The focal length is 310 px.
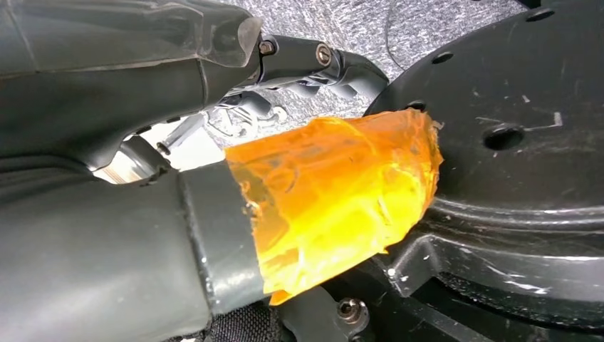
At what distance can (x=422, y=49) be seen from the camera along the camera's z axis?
63.9 cm

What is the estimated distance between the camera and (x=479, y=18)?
0.557 metres

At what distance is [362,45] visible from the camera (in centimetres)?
69.3
